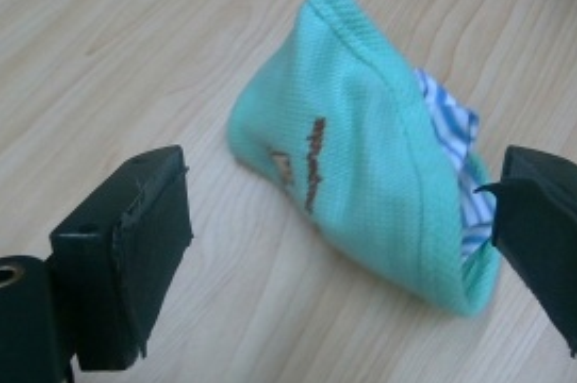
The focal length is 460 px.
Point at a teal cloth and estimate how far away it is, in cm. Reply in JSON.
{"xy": [328, 126], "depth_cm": 19.7}
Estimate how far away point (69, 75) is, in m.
0.272
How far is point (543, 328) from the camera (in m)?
0.202
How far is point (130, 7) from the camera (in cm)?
29.0
